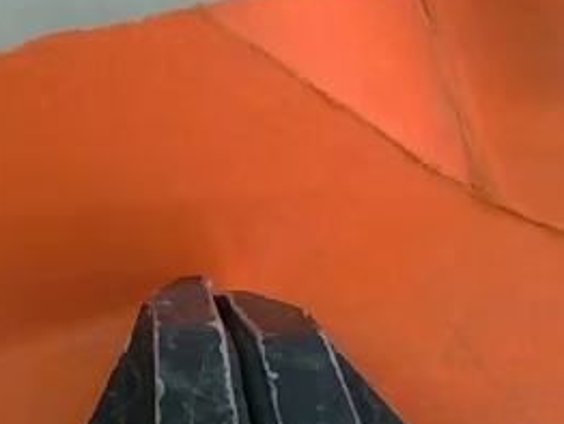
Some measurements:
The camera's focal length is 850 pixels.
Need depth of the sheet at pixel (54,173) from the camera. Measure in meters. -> Around 0.101m.
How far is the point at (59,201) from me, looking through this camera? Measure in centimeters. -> Roughly 10.1cm from the viewpoint.
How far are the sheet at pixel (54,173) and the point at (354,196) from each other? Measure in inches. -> Close to 1.5in.
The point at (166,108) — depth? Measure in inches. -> Roughly 4.2in from the viewpoint.
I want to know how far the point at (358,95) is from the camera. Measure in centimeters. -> I'd say 11.4cm.
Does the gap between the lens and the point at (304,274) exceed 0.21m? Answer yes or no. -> No.
